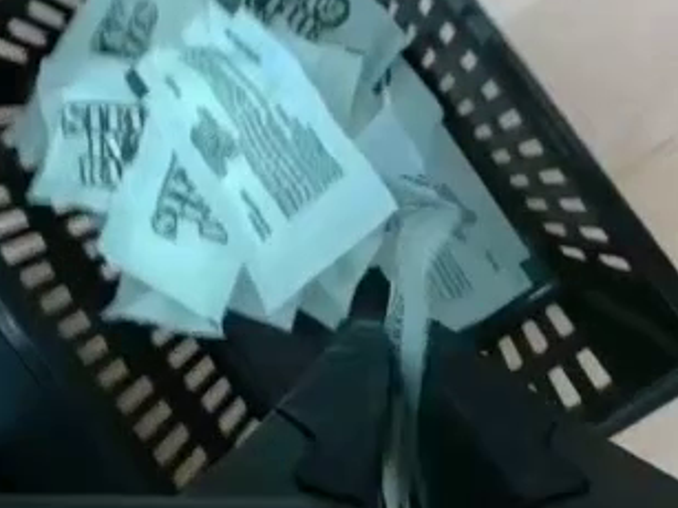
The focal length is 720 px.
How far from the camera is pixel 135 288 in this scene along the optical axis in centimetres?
16.5

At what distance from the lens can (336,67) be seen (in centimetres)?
15.0

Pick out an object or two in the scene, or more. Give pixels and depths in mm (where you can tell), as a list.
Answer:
- sachets (232, 153): 151 mm
- sachet (414, 272)
- black slotted plastic bin (597, 299): 162 mm

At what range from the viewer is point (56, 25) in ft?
0.568

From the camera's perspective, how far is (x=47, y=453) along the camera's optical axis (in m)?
0.179

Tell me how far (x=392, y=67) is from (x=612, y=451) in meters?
0.120

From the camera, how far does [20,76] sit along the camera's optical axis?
18.0cm

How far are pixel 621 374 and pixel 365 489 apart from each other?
3.68 inches

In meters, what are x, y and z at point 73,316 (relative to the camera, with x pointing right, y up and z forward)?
(-0.060, -0.014, 0.159)

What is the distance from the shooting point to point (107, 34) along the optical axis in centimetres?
16.4

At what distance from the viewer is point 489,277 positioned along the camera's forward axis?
0.184 metres

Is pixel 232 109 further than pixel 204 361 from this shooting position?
No

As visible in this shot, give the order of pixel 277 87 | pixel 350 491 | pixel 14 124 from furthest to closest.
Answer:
pixel 14 124
pixel 277 87
pixel 350 491

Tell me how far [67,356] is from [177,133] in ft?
0.175

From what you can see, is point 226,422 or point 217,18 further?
point 226,422

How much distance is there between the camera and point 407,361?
0.095 m

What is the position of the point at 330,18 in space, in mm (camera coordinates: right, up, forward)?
(-2, 54, 163)

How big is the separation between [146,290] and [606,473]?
122 millimetres
